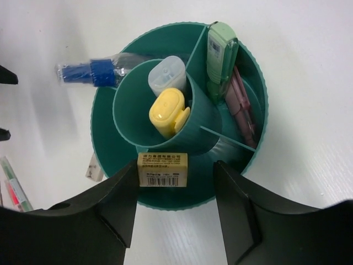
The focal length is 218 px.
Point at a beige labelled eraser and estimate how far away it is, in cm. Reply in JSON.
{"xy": [163, 169], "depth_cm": 13.7}
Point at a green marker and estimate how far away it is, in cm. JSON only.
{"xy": [221, 55], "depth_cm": 15.8}
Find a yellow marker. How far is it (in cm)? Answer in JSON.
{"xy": [168, 112], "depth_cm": 12.0}
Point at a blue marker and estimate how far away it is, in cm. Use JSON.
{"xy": [91, 72], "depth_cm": 17.1}
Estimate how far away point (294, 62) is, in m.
0.23
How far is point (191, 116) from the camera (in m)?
0.13
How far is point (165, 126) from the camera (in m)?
0.12
